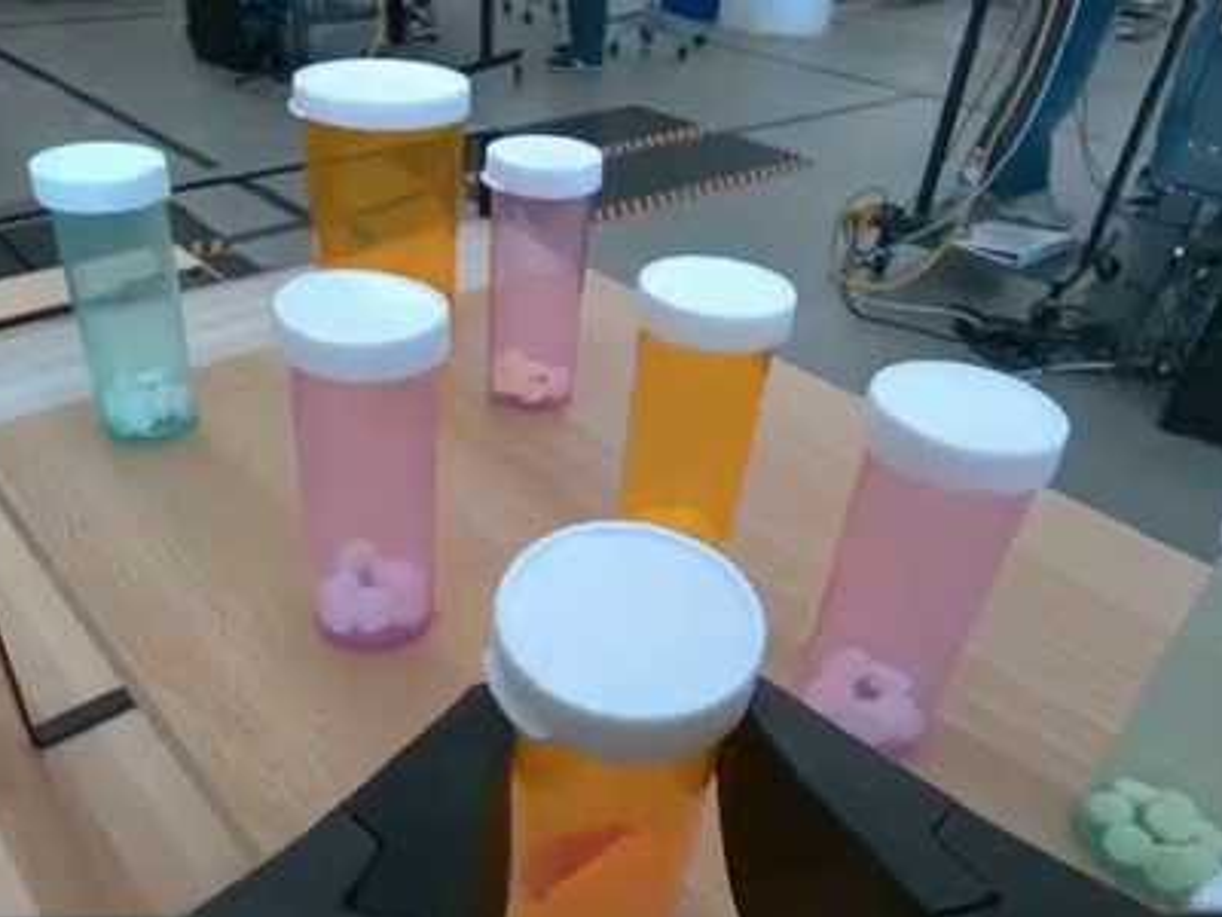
Q: Which of the cap at (x=963, y=426) or the orange medicine bottle at (x=621, y=661) would a right-to-left scan of the image pass over second?
A: the orange medicine bottle
Q: Does the cap at (x=963, y=426) sit sideways between the orange medicine bottle at (x=621, y=661) and the image's right edge?
A: yes
Q: Which of the cap at (x=963, y=426) or the orange medicine bottle at (x=621, y=661) would a wiper moving downward from the image's top border reach sooner?
A: the cap
